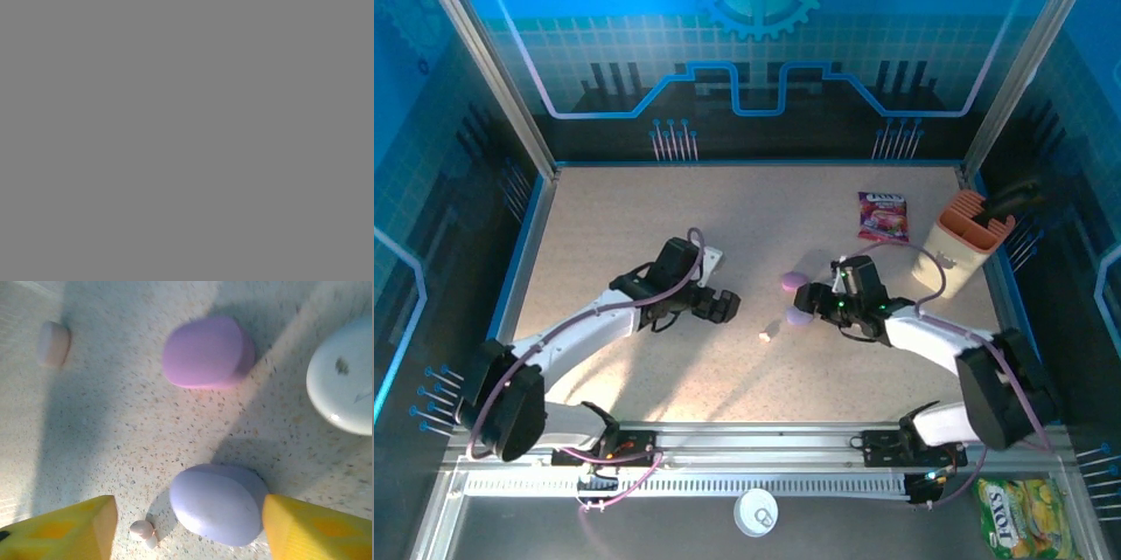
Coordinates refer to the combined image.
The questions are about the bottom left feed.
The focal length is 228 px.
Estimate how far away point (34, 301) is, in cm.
37.6
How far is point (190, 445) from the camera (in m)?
0.168
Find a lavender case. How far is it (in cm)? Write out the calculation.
Pixel: (218, 504)
Edge pixels: (211, 540), (223, 464)
Apparent size = √((223 - 211)² + (540 - 464)²) = 77 px
Actual size ≈ 4.2 cm
Distance = focal length × actual size / apparent size = 228 × 4.2 / 77 = 12.4 cm
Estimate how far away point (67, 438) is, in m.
0.293
